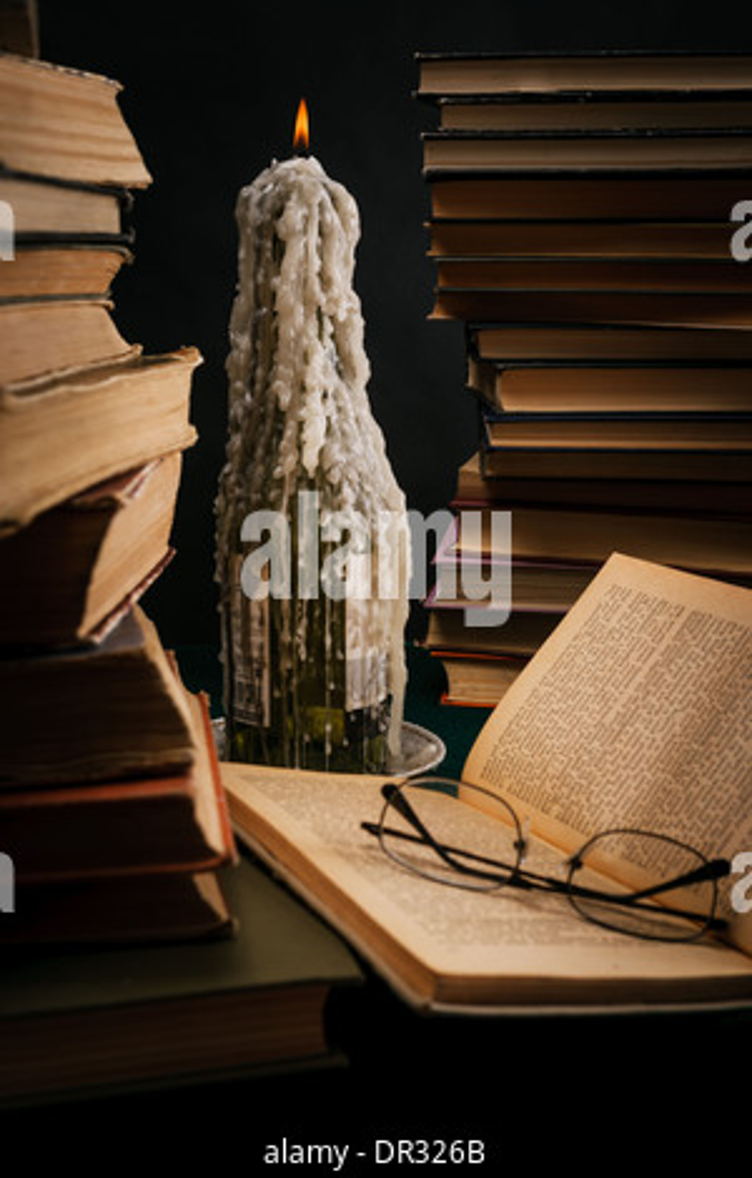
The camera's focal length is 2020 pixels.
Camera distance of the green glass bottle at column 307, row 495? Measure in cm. 89.7
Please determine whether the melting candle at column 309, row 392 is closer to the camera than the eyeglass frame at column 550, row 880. no
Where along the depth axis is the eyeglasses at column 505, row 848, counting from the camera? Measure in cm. 79.7
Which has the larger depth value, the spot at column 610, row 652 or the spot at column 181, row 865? spot at column 610, row 652
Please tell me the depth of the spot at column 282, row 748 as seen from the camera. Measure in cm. 91.5
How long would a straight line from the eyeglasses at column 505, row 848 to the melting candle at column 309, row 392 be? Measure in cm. 22.6
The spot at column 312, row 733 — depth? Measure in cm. 91.2
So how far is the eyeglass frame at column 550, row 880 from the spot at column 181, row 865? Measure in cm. 15.0
